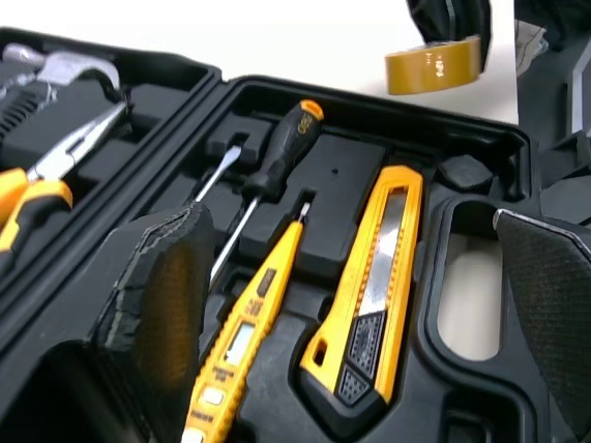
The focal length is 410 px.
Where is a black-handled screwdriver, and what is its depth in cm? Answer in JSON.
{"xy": [297, 129], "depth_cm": 23.5}
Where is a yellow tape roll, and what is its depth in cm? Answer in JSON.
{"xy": [436, 66], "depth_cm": 22.0}
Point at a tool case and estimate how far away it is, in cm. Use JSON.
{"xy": [463, 413], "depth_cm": 15.4}
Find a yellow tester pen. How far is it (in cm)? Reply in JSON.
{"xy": [219, 387], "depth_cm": 14.6}
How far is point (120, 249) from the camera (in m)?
0.07
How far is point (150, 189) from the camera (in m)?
0.20
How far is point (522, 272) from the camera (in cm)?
8.9
